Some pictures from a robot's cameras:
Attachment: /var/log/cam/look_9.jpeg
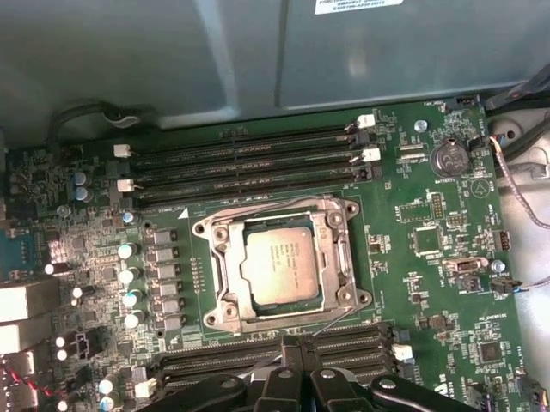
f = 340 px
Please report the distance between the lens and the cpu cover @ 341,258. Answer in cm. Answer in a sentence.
It's about 20.4 cm away.
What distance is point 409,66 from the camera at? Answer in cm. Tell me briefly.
Estimated at 17.0 cm.
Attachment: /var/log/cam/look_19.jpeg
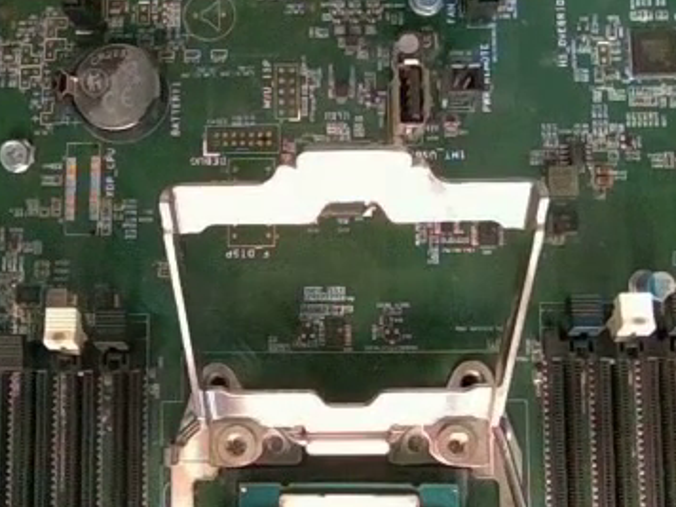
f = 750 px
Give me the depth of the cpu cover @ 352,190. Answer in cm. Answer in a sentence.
The camera is 16.5 cm from the cpu cover @ 352,190.
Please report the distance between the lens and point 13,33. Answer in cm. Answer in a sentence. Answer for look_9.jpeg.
The camera is 11.2 cm from point 13,33.
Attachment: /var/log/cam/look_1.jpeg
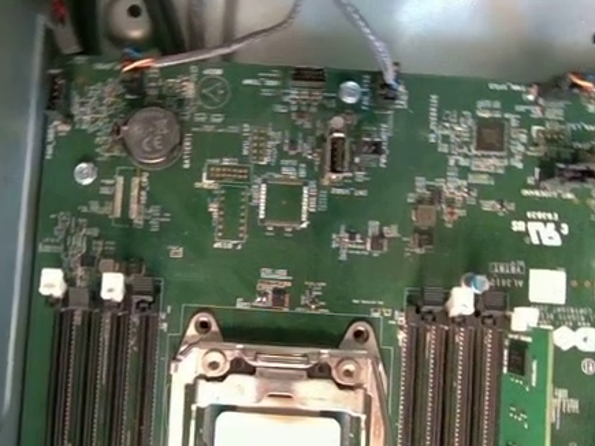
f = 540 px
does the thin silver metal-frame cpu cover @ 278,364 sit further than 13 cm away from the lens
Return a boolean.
true
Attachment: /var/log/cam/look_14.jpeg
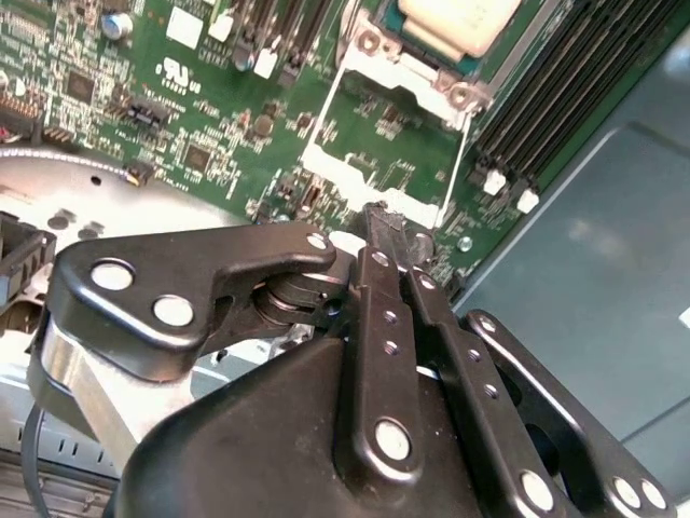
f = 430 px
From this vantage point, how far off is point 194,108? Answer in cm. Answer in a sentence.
It's 19.8 cm away.
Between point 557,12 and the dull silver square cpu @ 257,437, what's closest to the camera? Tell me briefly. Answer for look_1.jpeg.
The dull silver square cpu @ 257,437, I think.
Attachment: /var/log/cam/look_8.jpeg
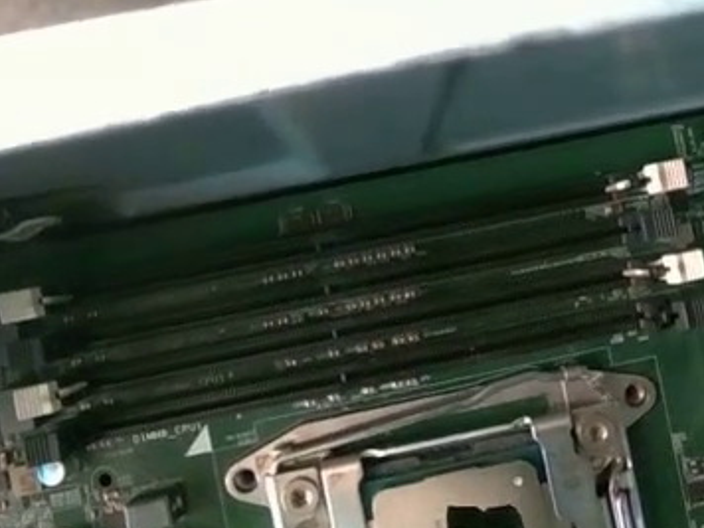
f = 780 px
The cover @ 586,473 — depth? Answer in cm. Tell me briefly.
Roughly 17.8 cm from the viewpoint.
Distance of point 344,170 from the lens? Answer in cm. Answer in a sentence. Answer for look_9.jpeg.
Point 344,170 sits about 21.2 cm away.
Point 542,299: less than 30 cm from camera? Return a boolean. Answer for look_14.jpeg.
true
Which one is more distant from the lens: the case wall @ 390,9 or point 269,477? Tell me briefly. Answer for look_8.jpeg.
Point 269,477.
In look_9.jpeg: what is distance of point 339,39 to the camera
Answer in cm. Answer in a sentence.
It's about 13.5 cm away.
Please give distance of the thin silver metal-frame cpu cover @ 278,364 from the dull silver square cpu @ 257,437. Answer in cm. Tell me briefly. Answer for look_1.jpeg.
Estimated: 2.5 cm.
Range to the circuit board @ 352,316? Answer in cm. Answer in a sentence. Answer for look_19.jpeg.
The depth is 16.8 cm.
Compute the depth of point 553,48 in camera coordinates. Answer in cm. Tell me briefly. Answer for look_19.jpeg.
Looks like 17.6 cm.
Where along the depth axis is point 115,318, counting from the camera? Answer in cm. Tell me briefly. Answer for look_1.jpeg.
Looks like 18.1 cm.
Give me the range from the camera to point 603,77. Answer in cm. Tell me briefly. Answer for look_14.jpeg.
Approximately 18.6 cm.
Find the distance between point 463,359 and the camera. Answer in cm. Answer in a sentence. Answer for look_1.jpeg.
Point 463,359 sits about 19.1 cm away.
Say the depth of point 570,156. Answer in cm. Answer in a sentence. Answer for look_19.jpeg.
That's 17.3 cm.
